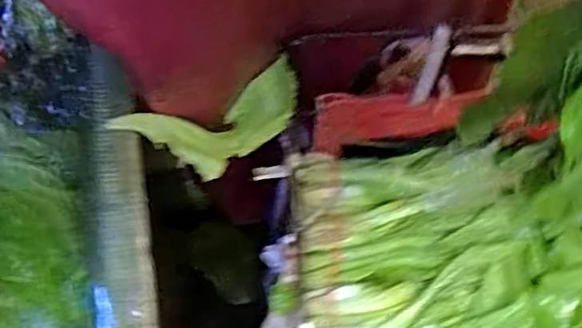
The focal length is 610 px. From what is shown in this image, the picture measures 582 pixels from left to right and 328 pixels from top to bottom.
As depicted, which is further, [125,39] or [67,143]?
[67,143]

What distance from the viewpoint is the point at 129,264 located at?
450mm

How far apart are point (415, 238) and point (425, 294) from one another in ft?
0.21

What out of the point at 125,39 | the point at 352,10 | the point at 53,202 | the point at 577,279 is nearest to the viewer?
the point at 125,39

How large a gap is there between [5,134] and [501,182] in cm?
50.6

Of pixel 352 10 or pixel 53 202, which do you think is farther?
pixel 53 202

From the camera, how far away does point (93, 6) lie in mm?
342

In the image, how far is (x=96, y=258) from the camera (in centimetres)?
45.6

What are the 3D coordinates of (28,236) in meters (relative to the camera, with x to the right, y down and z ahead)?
(-0.217, 0.060, 0.507)

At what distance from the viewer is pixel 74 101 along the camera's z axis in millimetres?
534

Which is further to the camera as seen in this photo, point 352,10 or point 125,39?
point 352,10

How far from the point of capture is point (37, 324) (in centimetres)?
48.9

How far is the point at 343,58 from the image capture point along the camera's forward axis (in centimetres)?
56.3

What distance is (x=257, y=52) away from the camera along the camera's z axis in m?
0.48

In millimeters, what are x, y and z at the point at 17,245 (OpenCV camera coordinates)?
(-225, 67, 504)

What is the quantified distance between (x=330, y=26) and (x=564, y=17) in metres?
0.17

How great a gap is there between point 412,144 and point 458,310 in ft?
0.72

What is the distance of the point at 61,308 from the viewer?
1.614ft

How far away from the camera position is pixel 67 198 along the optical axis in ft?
1.70

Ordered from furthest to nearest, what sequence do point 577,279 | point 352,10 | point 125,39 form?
point 577,279, point 352,10, point 125,39

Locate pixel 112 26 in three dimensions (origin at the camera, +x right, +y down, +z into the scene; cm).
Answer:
(-10.5, -8.1, 35.9)

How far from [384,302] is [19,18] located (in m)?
0.47

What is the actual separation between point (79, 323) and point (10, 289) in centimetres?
6.3
